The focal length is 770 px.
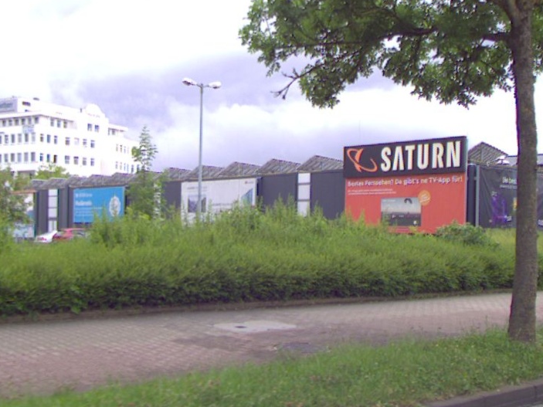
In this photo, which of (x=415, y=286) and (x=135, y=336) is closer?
(x=135, y=336)

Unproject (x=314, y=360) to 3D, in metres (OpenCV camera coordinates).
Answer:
(0.42, 1.50, 7.58)

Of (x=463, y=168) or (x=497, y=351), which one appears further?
(x=463, y=168)

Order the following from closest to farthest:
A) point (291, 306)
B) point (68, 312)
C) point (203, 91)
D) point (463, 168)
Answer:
point (68, 312)
point (291, 306)
point (203, 91)
point (463, 168)

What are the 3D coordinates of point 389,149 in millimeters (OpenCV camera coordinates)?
(6106, -2677, 40614)

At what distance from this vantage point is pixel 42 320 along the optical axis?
438 inches

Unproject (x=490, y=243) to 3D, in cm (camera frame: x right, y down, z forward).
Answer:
(575, 104, 2061)

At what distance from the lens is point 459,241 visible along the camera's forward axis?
68.8 ft

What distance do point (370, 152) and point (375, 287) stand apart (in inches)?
986

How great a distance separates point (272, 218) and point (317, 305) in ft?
13.7

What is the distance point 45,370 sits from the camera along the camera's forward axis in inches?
307

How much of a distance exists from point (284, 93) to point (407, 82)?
2295mm

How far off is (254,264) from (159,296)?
2243 mm

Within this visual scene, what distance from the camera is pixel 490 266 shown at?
20.1 metres

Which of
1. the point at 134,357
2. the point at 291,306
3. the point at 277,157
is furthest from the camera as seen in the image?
the point at 277,157

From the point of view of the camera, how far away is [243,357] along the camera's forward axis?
8.49 metres

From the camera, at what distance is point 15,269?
37.6ft

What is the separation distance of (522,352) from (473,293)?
9.53 m

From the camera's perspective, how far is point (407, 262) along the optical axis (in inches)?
699

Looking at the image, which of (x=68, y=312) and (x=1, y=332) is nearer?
(x=1, y=332)

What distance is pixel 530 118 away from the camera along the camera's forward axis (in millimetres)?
9917

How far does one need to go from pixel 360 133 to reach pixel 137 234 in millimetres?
30553

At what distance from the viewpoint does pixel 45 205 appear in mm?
68070
